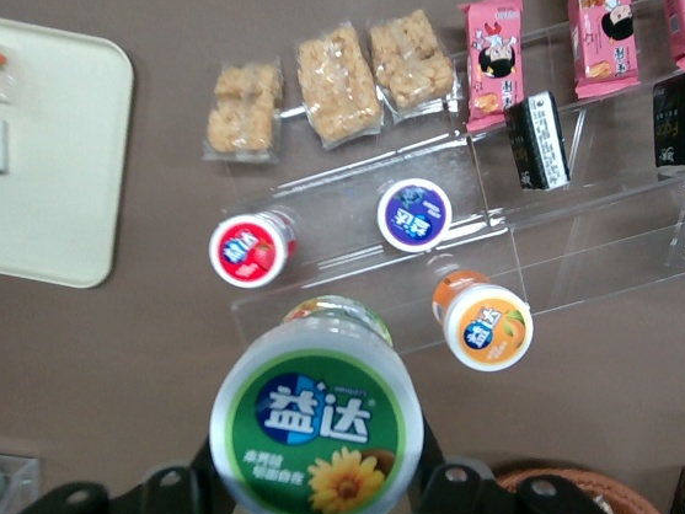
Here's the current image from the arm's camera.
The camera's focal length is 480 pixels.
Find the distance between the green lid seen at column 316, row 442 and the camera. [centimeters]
12
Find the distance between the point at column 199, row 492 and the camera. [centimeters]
11
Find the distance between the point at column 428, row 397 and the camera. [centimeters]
54
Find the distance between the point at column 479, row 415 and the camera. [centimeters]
54
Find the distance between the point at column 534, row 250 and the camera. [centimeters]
51
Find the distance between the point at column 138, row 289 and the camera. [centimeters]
54
